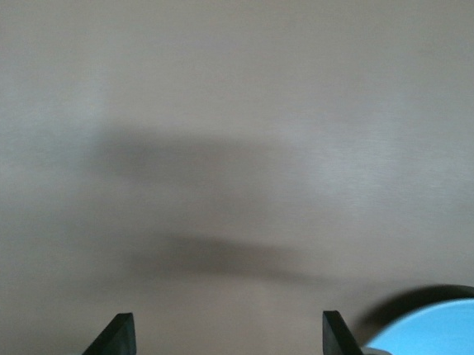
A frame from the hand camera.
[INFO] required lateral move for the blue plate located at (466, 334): right
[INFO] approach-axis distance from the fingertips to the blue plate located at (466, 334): 0.069 m
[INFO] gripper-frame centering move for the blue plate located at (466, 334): right by 0.175 m and down by 0.052 m
